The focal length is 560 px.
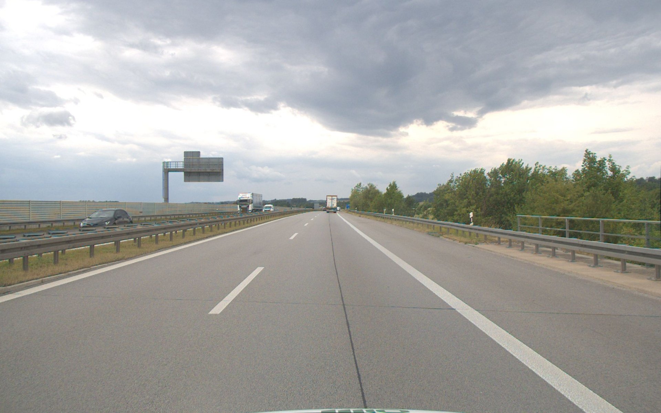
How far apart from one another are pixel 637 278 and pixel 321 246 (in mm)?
11209

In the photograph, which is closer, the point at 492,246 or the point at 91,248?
the point at 91,248

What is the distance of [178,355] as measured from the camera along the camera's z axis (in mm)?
5546

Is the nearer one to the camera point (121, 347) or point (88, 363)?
point (88, 363)

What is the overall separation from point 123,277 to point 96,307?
11.4 feet

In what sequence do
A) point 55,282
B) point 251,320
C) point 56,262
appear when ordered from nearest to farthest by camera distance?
point 251,320, point 55,282, point 56,262

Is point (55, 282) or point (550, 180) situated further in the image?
point (550, 180)

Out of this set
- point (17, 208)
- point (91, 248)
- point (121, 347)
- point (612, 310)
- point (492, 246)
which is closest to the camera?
point (121, 347)

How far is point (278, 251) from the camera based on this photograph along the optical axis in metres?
18.2

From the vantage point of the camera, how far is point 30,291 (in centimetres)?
949

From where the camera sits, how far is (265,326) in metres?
6.96

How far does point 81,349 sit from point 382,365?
3.15 metres

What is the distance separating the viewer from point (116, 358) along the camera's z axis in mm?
5484

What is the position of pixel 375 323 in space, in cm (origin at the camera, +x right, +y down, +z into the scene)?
(52, 150, 723)

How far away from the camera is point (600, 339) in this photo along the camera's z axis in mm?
6565

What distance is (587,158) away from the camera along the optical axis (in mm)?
30501

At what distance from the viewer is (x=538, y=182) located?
29.7m

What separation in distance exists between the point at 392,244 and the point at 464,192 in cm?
2173

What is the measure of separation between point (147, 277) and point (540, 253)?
480 inches

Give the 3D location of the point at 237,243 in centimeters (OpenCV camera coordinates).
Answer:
(-386, 150, 2175)

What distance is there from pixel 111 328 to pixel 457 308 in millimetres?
4877

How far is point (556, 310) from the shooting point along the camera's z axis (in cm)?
848

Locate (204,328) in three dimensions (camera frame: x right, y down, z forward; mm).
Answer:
(-1602, 1456, 6785)
